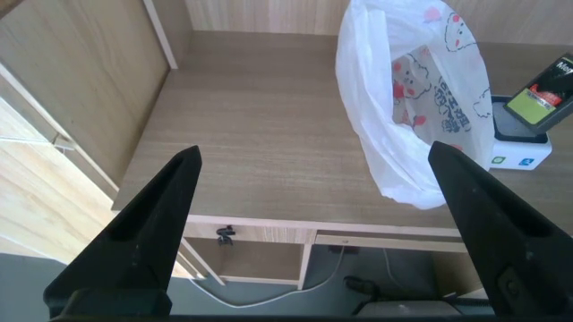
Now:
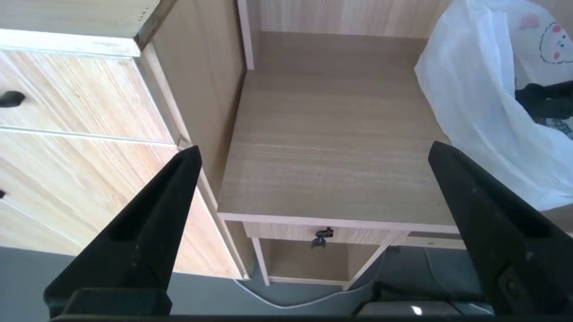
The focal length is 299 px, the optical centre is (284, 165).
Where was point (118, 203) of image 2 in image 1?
[32, 201]
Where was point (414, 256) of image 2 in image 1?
[373, 255]
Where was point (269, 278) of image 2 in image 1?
[221, 278]
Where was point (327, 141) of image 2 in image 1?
[235, 140]
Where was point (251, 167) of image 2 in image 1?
[153, 166]
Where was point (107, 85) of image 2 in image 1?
out of view
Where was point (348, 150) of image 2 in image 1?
[255, 149]
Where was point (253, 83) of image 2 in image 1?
[175, 82]
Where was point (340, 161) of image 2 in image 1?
[244, 159]
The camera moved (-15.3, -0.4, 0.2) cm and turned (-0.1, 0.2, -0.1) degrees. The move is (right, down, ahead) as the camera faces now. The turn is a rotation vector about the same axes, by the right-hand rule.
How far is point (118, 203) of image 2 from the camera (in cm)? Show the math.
In image 1: (32, 201)
Lens distortion: small
Without the rotation = (32, 201) rotated by (0.1, -0.2, 0.1) degrees = (30, 200)
Parallax in x = 30 − 118 = -88 px
Pixels from centre = 30 − 284 = -254 px
Depth = (focal length × move right − pixels from centre × move ahead) / parallax = (299 × (-15.3) − (-254) × 0.2) / (-88) = (-4574.7 − (-50.8)) / (-88) = -4523.9 / (-88) = 51.4 cm
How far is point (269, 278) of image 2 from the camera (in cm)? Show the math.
In image 1: (221, 278)
Lens distortion: small
Without the rotation = (221, 278) rotated by (0.1, -0.2, 0.1) degrees = (220, 277)
Parallax in x = 220 − 269 = -49 px
Pixels from centre = 220 − 284 = -64 px
Depth = (focal length × move right − pixels from centre × move ahead) / parallax = (299 × (-15.3) − (-64) × 0.2) / (-49) = (-4574.7 − (-12.8)) / (-49) = -4561.9 / (-49) = 93.1 cm
